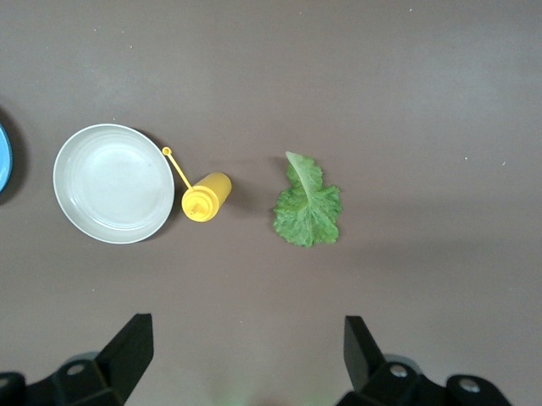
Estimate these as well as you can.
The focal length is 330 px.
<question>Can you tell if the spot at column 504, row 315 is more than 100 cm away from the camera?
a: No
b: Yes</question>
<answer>a</answer>
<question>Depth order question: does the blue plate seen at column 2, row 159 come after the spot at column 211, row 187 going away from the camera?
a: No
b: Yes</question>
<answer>b</answer>
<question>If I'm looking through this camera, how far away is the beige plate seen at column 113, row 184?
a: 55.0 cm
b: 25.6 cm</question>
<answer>a</answer>
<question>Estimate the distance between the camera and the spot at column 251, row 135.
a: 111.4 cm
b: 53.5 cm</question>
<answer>b</answer>
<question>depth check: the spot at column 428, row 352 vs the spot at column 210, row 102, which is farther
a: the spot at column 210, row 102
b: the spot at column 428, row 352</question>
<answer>b</answer>
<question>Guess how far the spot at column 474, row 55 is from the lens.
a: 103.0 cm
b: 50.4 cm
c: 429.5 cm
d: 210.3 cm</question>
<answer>b</answer>
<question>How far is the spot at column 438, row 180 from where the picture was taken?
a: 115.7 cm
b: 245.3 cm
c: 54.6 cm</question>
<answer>c</answer>
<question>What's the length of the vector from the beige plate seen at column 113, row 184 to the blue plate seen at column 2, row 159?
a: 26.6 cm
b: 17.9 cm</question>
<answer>b</answer>
